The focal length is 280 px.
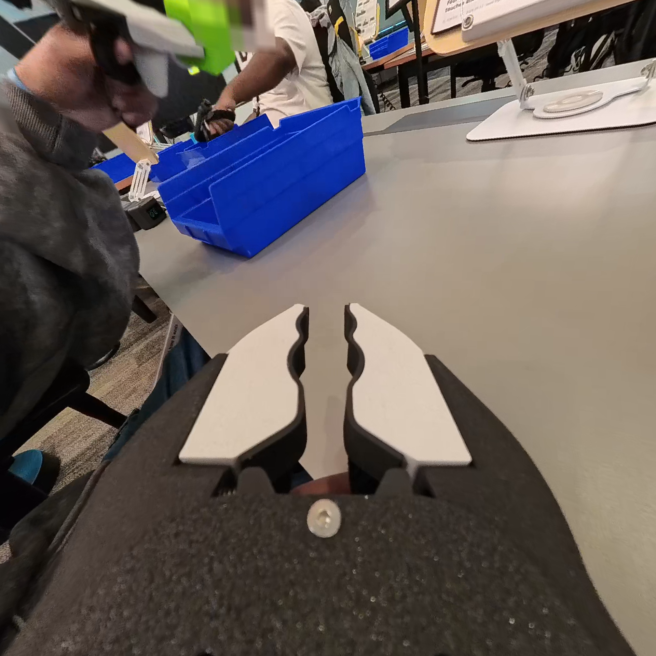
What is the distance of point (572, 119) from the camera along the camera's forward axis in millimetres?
357

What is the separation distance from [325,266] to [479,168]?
9.60 inches

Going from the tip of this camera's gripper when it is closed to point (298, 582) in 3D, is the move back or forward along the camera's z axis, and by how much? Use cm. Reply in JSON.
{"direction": "back", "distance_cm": 10.1}

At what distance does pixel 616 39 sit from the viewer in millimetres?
1411

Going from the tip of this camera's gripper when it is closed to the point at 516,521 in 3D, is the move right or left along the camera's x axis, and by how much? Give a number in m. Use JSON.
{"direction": "right", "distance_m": 0.037}

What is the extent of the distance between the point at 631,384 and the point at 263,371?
0.593 ft

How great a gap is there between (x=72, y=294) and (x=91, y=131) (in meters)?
0.193

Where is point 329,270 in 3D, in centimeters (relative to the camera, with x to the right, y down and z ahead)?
(0.2, -6.3, 30.2)

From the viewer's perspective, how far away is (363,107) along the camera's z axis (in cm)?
124.0

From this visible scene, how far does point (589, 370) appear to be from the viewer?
14.9 centimetres

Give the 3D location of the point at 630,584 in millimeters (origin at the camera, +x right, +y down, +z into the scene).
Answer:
(107, 90, 97)

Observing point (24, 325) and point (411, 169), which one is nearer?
point (24, 325)

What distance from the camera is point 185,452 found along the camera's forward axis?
0.209 feet

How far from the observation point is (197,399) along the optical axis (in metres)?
0.077

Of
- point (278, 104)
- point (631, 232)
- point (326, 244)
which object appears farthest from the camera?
point (278, 104)

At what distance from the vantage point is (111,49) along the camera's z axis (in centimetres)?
23.9

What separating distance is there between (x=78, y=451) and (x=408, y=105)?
355.9 cm

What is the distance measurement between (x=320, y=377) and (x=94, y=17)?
1.101ft

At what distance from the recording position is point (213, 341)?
0.913 ft

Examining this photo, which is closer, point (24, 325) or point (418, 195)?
point (24, 325)

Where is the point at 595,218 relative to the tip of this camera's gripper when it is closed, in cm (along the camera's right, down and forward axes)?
(22.1, -8.0, 8.3)

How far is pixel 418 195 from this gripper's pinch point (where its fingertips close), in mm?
293

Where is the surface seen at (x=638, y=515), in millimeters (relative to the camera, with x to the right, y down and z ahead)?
(121, 73, 108)

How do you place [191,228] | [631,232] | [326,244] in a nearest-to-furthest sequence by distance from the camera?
[631,232] → [326,244] → [191,228]

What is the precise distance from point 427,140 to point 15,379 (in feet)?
2.082

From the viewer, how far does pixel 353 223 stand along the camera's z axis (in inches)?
14.17

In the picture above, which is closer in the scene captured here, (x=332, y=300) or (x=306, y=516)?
(x=306, y=516)
